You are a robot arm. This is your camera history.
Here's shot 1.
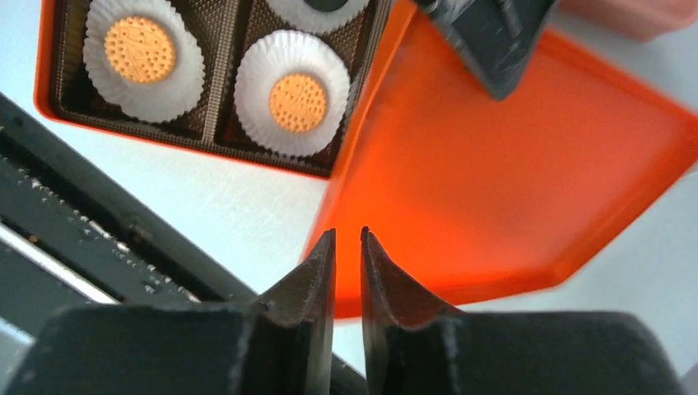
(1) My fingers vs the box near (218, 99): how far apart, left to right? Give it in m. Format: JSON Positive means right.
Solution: {"right_m": -0.096}
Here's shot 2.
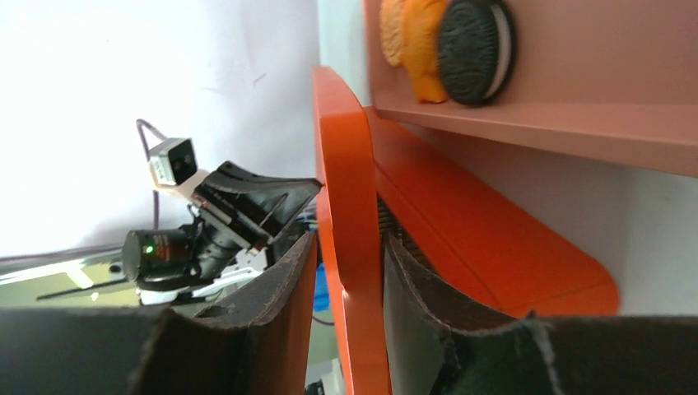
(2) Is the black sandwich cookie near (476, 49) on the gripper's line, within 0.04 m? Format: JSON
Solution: {"answer": false}
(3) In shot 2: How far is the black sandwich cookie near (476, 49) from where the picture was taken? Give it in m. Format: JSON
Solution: {"answer_m": 0.141}
